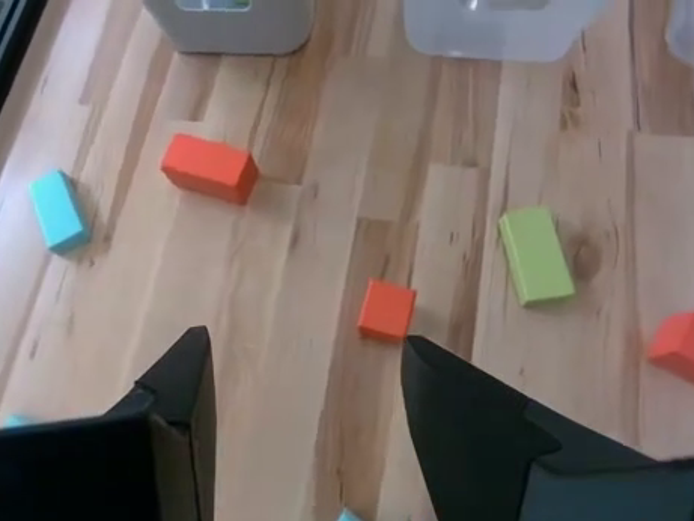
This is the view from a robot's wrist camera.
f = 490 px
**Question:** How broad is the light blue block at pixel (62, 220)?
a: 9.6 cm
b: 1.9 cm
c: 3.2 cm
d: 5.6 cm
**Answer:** c: 3.2 cm

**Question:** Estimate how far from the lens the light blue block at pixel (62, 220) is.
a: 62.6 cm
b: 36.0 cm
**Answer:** b: 36.0 cm

